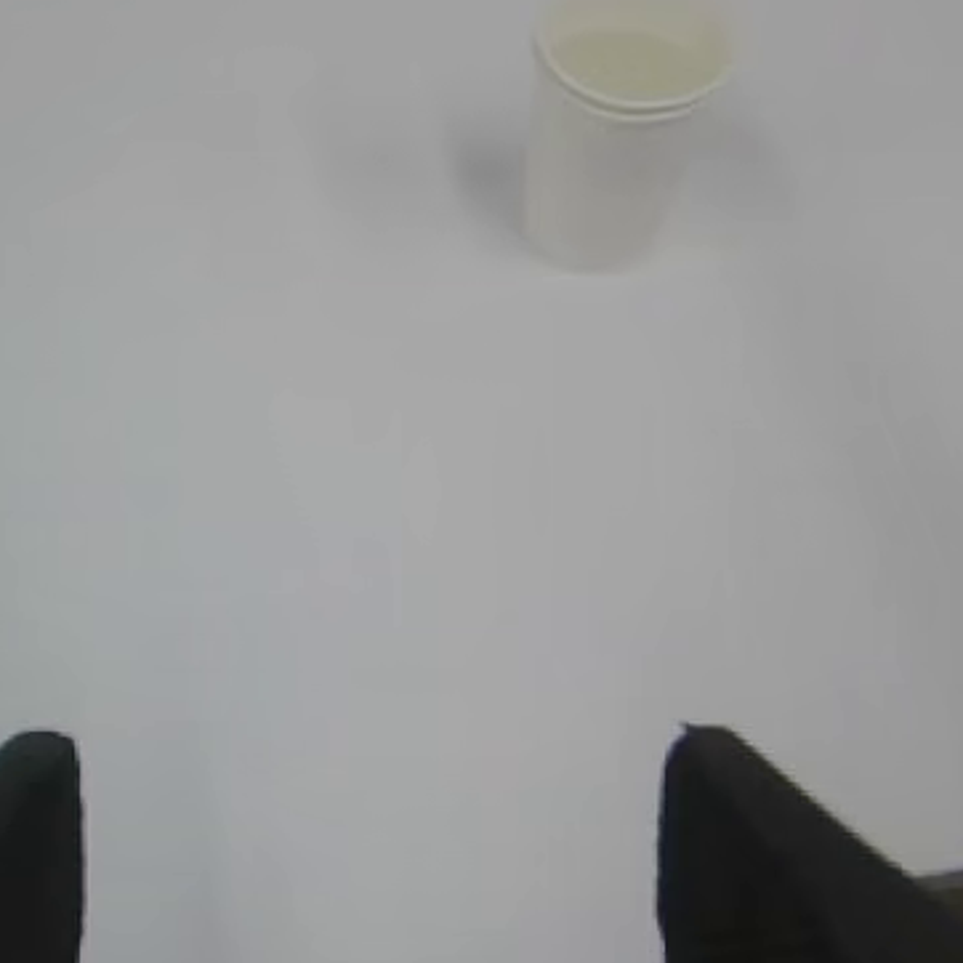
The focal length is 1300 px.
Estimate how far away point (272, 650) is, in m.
0.394
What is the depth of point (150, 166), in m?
0.530
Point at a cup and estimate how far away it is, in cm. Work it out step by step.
Pixel: (629, 54)
Opposite edges: (532, 121), (696, 133)
Span in pixels = √((696 − 532)² + (133 − 121)²) = 164 px
Real span ≈ 5.8 cm
Depth = focal length × real span / span in pixels = 1300 × 5.8 / 164 = 46.0 cm
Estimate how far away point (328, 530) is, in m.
0.422
